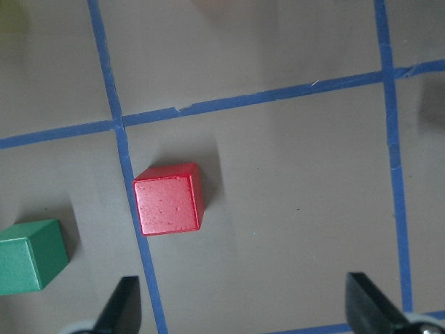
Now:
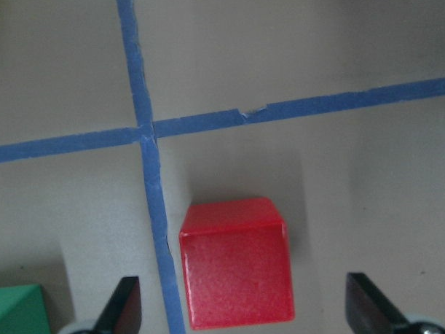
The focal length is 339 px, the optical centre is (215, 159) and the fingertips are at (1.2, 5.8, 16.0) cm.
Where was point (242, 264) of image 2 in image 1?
[169, 197]
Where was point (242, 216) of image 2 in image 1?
[172, 172]
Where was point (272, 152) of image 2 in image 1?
[197, 133]
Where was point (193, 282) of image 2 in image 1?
[142, 209]
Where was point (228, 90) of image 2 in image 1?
[167, 96]
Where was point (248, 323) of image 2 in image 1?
[174, 231]
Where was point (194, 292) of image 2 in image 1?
[143, 214]
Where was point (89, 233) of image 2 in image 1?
[86, 187]
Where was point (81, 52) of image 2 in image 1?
[75, 74]
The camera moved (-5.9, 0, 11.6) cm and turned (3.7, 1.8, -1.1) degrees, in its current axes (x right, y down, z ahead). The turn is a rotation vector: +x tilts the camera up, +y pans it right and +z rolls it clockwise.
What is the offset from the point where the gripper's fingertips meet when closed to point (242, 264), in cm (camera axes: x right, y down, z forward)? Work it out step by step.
Match in image 1: (169, 197)
Lens distortion: small
With the camera's turn undone = (169, 197) rotated by (-3.7, -1.8, 1.1) degrees = (157, 219)
Disparity in x = 157 − 242 = -85 px
Pixels from centre = 157 − 215 = -58 px
Depth = (focal length × move right − pixels from centre × move ahead) / disparity = (339 × (-5.9) − (-58) × 11.6) / (-85) = (-2000.1 − (-672.8)) / (-85) = -1327.3 / (-85) = 15.6 cm
Right of the camera = (x − centre x) × depth / focal length = (242 − 215) × 15.6 / 339 = 1.2 cm
Down from the camera = (y − centre y) × depth / focal length = (264 − 159) × 15.6 / 339 = 4.8 cm
Offset = (right, down, depth) − fingertips = (1.2, 4.8, 15.6) − (1.2, 5.8, 16.0) = (0.0, -1.0, -0.4) cm
Is that point where the fingertips would close? yes
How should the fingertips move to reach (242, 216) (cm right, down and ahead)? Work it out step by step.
Match in image 1: (172, 172)
Lens distortion: small
With the camera's turn undone = (172, 172) rotated by (-3.7, -1.8, 1.1) degrees = (160, 193)
Disparity in x = 160 − 242 = -82 px
Pixels from centre = 160 − 215 = -55 px
Depth = (focal length × move right − pixels from centre × move ahead) / disparity = (339 × (-5.9) − (-55) × 11.6) / (-82) = (-2000.1 − (-638)) / (-82) = -1362.1 / (-82) = 16.6 cm
Right of the camera = (x − centre x) × depth / focal length = (242 − 215) × 16.6 / 339 = 1.3 cm
Down from the camera = (y − centre y) × depth / focal length = (216 − 159) × 16.6 / 339 = 2.8 cm
Offset = (right, down, depth) − fingertips = (1.3, 2.8, 16.6) − (1.2, 5.8, 16.0) = (0.1, -3.0, 0.6) cm
Is that point where the fingertips would close? no
